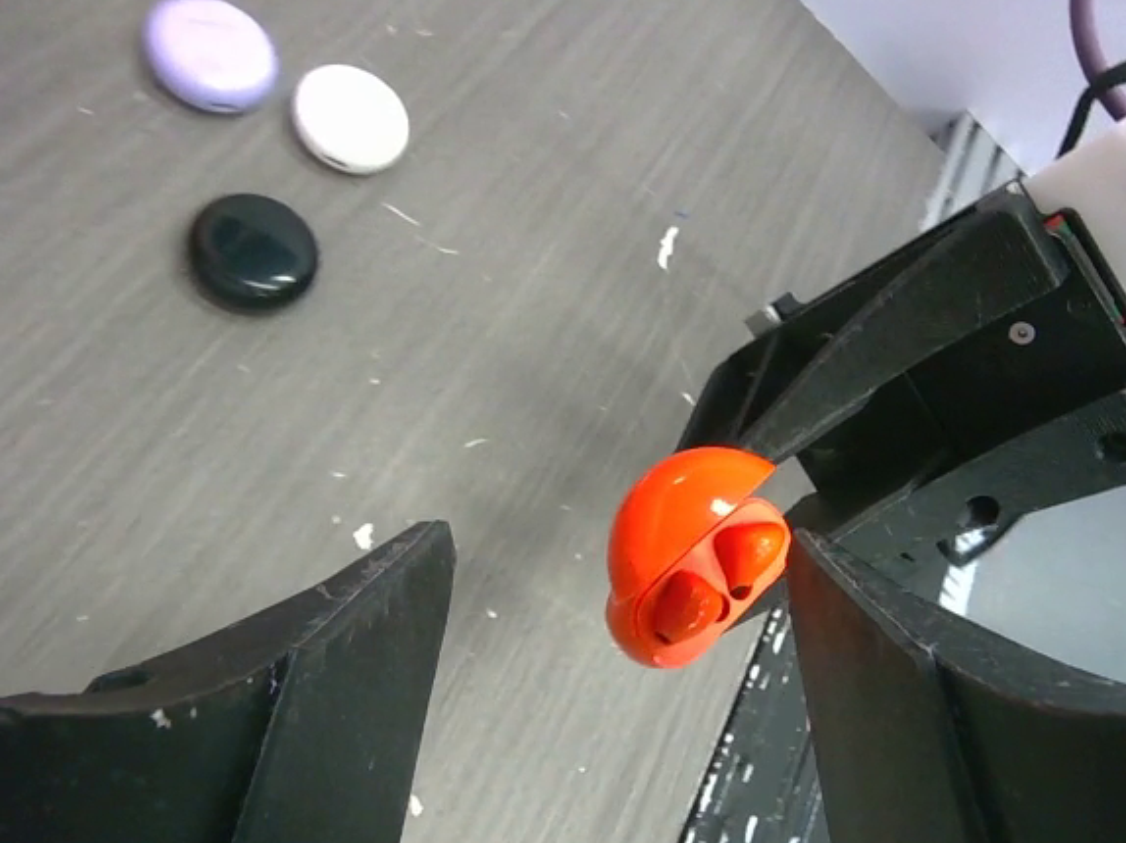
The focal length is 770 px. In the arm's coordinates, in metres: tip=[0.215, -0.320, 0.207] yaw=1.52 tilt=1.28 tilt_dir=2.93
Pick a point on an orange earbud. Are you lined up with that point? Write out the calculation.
Orange earbud: at (695, 498)
Going straight down, the gripper lands at: (389, 641)
Offset right in the image ≈ 0.016 m
Offset up in the image ≈ 0.010 m
Image right, in the arm's axes = (cos(yaw), sin(yaw)) = (cos(1.52), sin(1.52)) = (0.051, 0.999)
Image up, in the arm's axes = (-sin(yaw), cos(yaw)) = (-0.999, 0.051)
Move = offset right × image right + offset up × image up = 0.016 × (0.051, 0.999) + 0.010 × (-0.999, 0.051) = (-0.009, 0.016) m
Target = tip + move = (0.215, -0.320) + (-0.009, 0.016) = (0.206, -0.304) m
Distance to move = √((-0.009)² + 0.016²) = 0.018 m
Lined up (within 0.02 m)? 0.018 < 0.02, so yes
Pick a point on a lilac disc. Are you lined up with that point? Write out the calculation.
Lilac disc: at (210, 55)
Going straight down, the gripper lands at: (389, 641)
Offset right in the image ≈ -0.108 m
Offset up in the image ≈ 0.225 m
Image right, in the arm's axes = (cos(yaw), sin(yaw)) = (cos(1.52), sin(1.52)) = (0.051, 0.999)
Image up, in the arm's axes = (-sin(yaw), cos(yaw)) = (-0.999, 0.051)
Move = offset right × image right + offset up × image up = -0.108 × (0.051, 0.999) + 0.225 × (-0.999, 0.051) = (-0.230, -0.096) m
Target = tip + move = (0.215, -0.320) + (-0.230, -0.096) = (-0.015, -0.416) m
Distance to move = √((-0.230)² + (-0.096)²) = 0.249 m
Lined up (within 0.02 m)? 0.249 ≥ 0.02, so no
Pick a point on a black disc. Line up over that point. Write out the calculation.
Black disc: at (255, 251)
Going straight down, the gripper lands at: (389, 641)
Offset right in the image ≈ -0.075 m
Offset up in the image ≈ 0.142 m
Image right, in the arm's axes = (cos(yaw), sin(yaw)) = (cos(1.52), sin(1.52)) = (0.051, 0.999)
Image up, in the arm's axes = (-sin(yaw), cos(yaw)) = (-0.999, 0.051)
Move = offset right × image right + offset up × image up = -0.075 × (0.051, 0.999) + 0.142 × (-0.999, 0.051) = (-0.146, -0.068) m
Target = tip + move = (0.215, -0.320) + (-0.146, -0.068) = (0.069, -0.388) m
Distance to move = √((-0.146)² + (-0.068)²) = 0.161 m
Lined up before the move (within 0.02 m)? 0.161 ≥ 0.02, so no
